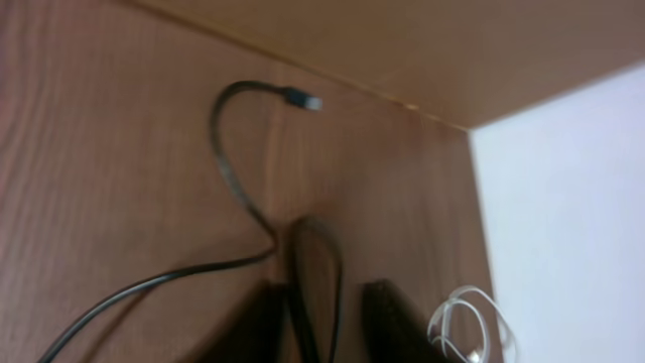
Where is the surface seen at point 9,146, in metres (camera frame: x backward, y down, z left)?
(-0.200, -0.022, 0.195)

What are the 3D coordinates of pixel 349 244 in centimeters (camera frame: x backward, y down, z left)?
(-33.6, 6.4, -2.5)

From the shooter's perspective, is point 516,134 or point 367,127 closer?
point 367,127

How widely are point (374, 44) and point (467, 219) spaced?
289 millimetres

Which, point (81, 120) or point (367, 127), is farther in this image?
point (367, 127)

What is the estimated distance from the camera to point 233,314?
254 millimetres

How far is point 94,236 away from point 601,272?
495 mm

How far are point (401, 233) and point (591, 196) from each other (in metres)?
0.23

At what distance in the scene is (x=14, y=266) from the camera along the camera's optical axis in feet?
0.62

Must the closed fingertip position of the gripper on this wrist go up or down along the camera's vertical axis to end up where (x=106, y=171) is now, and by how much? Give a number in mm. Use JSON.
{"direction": "up", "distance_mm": 41}

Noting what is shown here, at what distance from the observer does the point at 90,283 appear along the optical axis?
20.7cm

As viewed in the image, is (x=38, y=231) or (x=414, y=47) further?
(x=414, y=47)

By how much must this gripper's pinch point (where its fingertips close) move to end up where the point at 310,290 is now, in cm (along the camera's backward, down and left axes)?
(-20.3, 6.5, 1.2)

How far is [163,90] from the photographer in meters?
0.26

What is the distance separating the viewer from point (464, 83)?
1.276ft

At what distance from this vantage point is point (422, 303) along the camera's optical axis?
379 mm

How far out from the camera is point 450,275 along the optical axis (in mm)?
421

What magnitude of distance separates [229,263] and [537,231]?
1.295 feet

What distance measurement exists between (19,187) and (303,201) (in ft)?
0.67

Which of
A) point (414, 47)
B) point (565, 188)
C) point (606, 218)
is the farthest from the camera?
point (565, 188)

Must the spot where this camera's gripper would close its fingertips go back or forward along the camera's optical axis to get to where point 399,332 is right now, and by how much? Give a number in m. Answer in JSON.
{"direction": "back", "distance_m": 0.030}

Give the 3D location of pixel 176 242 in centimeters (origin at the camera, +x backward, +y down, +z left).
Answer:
(-24.3, 4.5, 11.0)

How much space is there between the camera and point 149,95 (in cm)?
25.5

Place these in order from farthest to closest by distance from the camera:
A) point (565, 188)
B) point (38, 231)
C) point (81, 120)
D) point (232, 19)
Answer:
point (565, 188) → point (232, 19) → point (81, 120) → point (38, 231)

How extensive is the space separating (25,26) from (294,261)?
0.853ft

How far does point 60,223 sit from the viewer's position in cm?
20.6

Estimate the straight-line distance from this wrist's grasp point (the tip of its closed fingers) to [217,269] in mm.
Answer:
182
